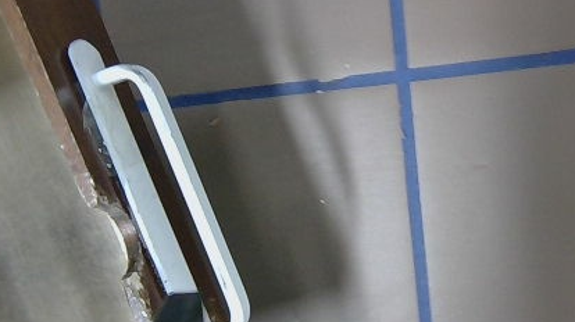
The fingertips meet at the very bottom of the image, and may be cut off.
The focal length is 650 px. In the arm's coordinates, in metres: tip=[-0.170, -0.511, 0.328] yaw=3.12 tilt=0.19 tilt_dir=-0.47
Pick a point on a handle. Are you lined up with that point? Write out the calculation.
Handle: pixel (97, 78)
Going straight down, the gripper lands at: (453, 146)
Error right in the image ≈ -0.183 m
Error up in the image ≈ 0.054 m
Image right, in the arm's axes = (cos(yaw), sin(yaw)) = (cos(3.12), sin(3.12)) = (-1.000, 0.022)
Image up, in the arm's axes = (-sin(yaw), cos(yaw)) = (-0.022, -1.000)
Move = error right * image right + error up * image up = -0.183 * (-1.000, 0.022) + 0.054 * (-0.022, -1.000) = (0.182, -0.058) m
New position = tip + move = (-0.170, -0.511) + (0.182, -0.058) = (0.012, -0.569) m
Distance to move = sqrt(0.182^2 + (-0.058)^2) = 0.191 m
Lined up (within 0.02 m)? 0.191 >= 0.02, so no
